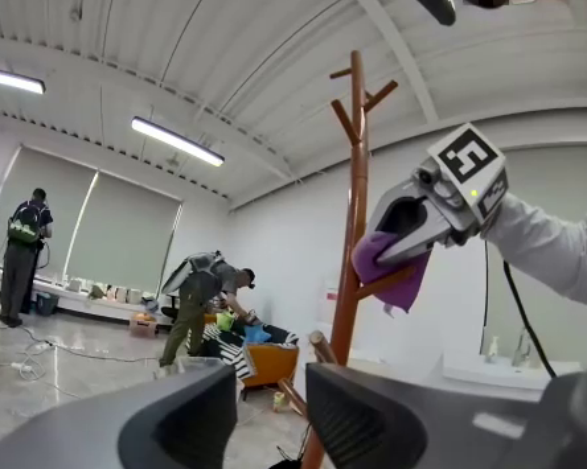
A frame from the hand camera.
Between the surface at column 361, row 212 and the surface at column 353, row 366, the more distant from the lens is the surface at column 353, row 366.
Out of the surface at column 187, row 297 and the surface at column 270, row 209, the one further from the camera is the surface at column 270, row 209.
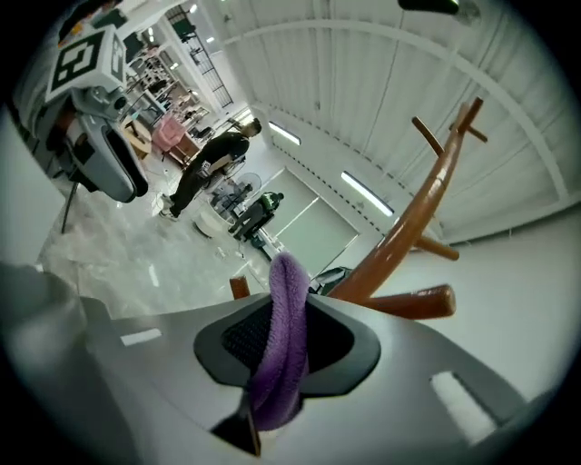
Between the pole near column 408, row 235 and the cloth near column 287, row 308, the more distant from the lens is the pole.
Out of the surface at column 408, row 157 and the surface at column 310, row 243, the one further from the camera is the surface at column 310, row 243.
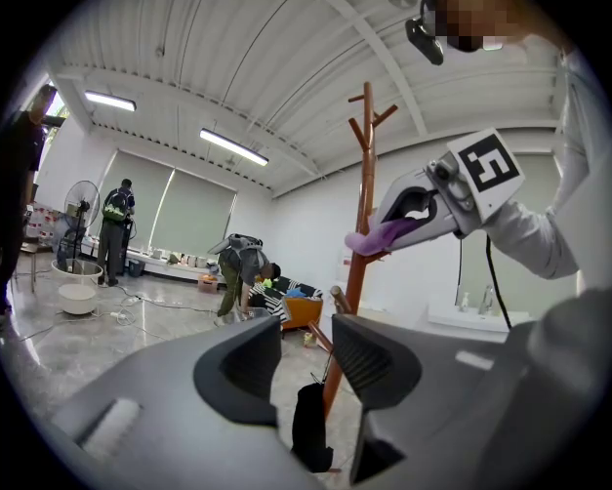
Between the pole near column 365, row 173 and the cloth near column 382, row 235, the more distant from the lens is the pole.
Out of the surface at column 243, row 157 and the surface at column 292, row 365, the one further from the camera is the surface at column 243, row 157.
